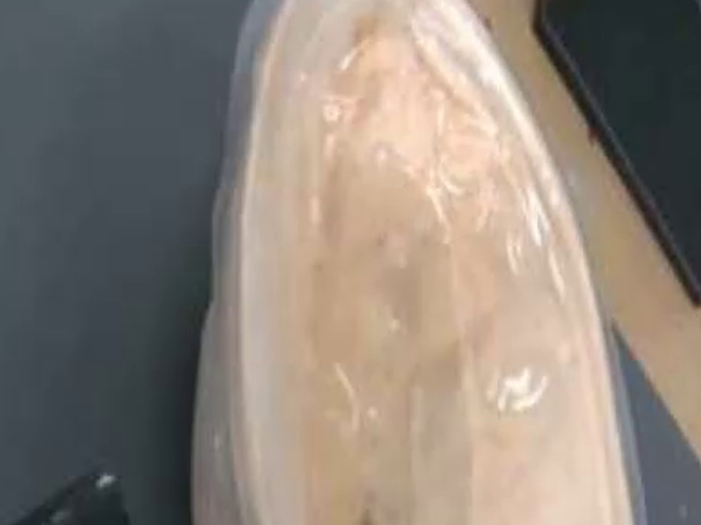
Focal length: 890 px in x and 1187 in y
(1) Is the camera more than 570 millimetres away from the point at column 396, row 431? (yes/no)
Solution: No
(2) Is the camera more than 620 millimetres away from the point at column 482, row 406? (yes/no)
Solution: No
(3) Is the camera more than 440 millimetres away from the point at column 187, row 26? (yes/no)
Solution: No
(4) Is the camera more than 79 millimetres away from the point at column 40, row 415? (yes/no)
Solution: Yes
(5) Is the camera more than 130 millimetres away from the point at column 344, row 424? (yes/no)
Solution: Yes
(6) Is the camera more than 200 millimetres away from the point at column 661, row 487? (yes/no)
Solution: Yes
